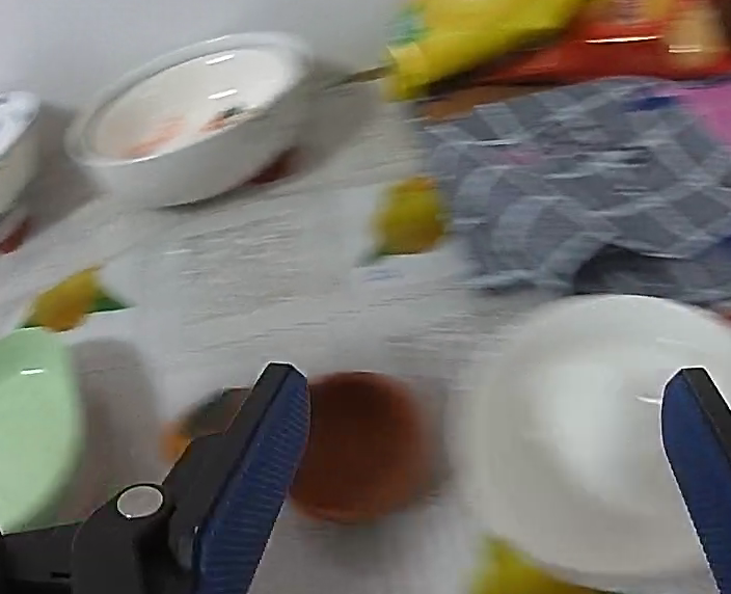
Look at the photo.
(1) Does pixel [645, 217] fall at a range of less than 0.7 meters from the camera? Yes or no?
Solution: Yes
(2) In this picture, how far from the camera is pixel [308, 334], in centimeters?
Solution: 35.7 centimeters
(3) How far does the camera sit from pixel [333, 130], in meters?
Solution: 0.506 meters
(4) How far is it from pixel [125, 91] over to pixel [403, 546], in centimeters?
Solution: 43.7 centimeters
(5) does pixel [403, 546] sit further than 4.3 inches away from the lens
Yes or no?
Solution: Yes
